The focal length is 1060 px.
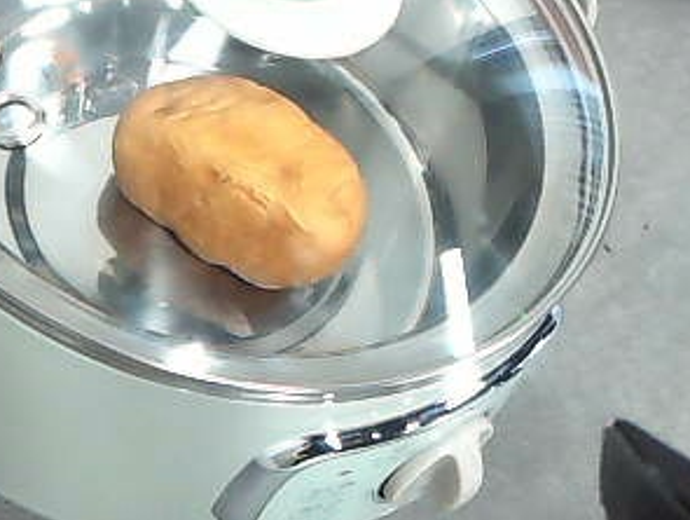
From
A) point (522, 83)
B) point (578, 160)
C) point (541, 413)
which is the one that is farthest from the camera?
point (541, 413)

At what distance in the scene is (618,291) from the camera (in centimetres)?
50.6

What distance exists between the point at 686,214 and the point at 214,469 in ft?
1.11

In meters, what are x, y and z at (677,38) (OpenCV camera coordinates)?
(0.193, -0.129, 0.623)

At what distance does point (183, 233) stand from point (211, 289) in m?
0.03

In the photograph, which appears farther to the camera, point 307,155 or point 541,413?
point 541,413

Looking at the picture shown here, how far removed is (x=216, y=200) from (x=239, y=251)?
0.064ft

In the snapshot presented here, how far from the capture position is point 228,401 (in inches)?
10.35

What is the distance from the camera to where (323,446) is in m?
0.28

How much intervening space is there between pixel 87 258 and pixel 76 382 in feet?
0.42

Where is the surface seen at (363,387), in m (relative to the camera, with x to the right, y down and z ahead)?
(0.005, 0.033, 0.278)

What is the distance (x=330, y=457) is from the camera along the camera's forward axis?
0.942 ft

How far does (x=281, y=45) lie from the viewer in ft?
0.93

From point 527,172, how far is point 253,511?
14.7 cm

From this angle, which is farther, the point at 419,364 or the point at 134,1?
the point at 134,1

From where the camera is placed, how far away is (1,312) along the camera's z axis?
25.6 cm

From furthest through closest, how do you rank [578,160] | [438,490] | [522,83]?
[522,83] → [578,160] → [438,490]

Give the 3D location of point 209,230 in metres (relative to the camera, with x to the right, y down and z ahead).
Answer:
(-0.046, -0.010, 0.356)

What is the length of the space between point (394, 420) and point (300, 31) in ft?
0.35

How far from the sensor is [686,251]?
0.53 metres

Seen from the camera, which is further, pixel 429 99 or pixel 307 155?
pixel 429 99

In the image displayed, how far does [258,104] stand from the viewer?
36.2 cm

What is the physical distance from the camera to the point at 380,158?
17.24 inches
